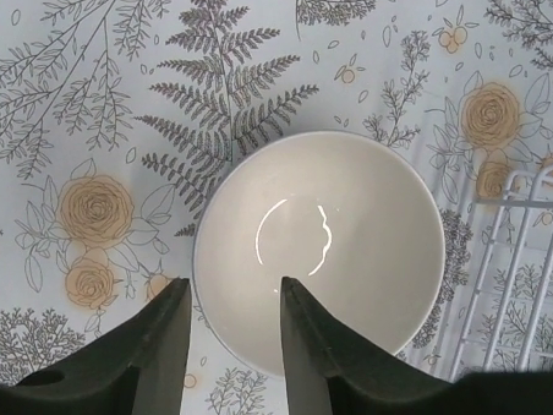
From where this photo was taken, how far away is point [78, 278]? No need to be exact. 26 centimeters
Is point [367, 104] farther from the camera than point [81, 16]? Yes
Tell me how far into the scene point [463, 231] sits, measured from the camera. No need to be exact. 31 centimeters
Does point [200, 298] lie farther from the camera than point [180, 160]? No
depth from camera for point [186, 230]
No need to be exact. 27 centimeters
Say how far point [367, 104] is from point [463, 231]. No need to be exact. 10 centimeters
